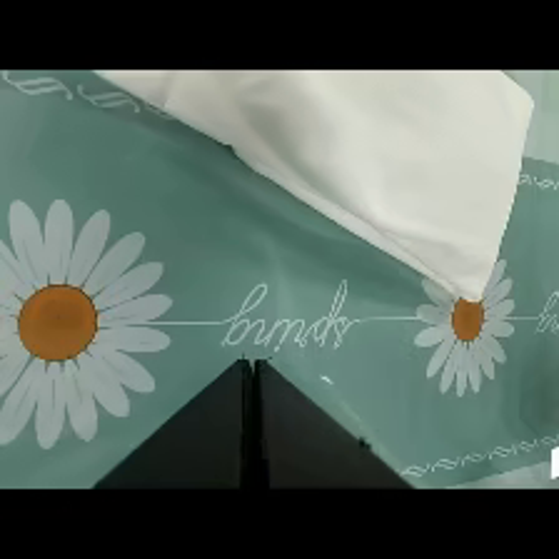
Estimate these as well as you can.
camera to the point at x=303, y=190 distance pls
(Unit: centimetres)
about 37.5 centimetres

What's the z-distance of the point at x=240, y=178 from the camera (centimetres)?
about 34.9 centimetres

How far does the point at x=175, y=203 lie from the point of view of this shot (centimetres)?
about 32.8 centimetres

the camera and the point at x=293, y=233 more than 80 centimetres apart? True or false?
false

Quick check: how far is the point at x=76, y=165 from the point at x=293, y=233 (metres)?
about 0.137 metres

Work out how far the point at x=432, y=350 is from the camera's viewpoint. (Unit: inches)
about 17.7 inches

